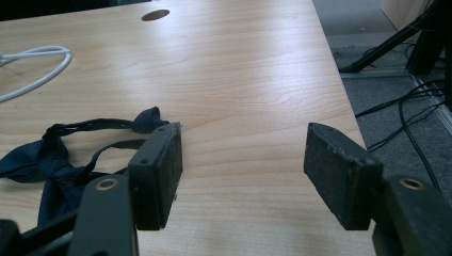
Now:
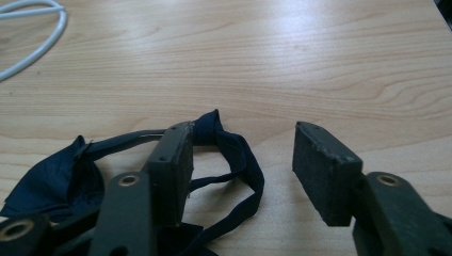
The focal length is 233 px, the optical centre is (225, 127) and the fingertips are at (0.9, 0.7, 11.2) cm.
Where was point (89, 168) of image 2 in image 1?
[58, 144]
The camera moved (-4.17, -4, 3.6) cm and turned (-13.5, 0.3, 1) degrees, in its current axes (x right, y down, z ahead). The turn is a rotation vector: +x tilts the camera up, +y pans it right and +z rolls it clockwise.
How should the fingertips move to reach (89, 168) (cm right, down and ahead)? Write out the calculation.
Same point in image 1: (58, 144)
Lens distortion: small
Corrected for the turn = (58, 144) rotated by (13.5, -0.3, -1) degrees = (54, 92)
Shift in y = 92 - 168 = -76 px
Pixels from centre = 92 - 127 = -35 px
Depth = (focal length · move down - pixels from centre · move ahead) / shift = (233 · (-4) - (-35) · 3.6) / (-76) = (-932 - (-126)) / (-76) = -806 / (-76) = 10.6 cm
Right of the camera = (x - centre x) · depth / focal length = (89 - 225) · 10.6 / 233 = -6.2 cm
Down from the camera = (y - centre y) · depth / focal length = (168 - 127) · 10.6 / 233 = 1.9 cm
From the fingertips = (right, down, depth) - fingertips = (-6.2, 1.9, 10.6) - (0.9, 0.7, 11.2) = (-7.1, 1.2, -0.6) cm
Between the fingers? no
